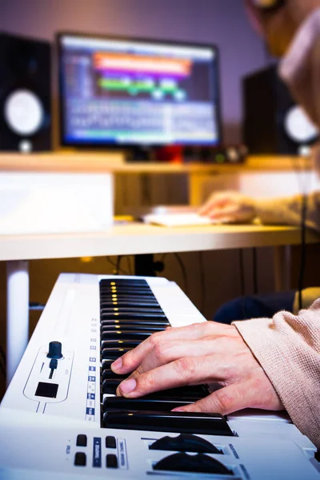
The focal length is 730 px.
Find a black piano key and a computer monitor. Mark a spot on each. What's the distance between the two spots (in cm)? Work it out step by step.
Black piano key: pixel (167, 422), depth ≈ 89.1 cm
Computer monitor: pixel (138, 92), depth ≈ 204.7 cm
Difference across the image ≈ 63.7 cm
Depth difference = 204.7 − 89.1 = 115.6 cm
Straight-line distance = √(difference across the image² + depth difference²) = √(63.7² + 115.6²) = 132.0 cm
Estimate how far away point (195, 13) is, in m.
2.53
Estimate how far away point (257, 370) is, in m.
0.97
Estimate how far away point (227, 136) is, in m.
2.59
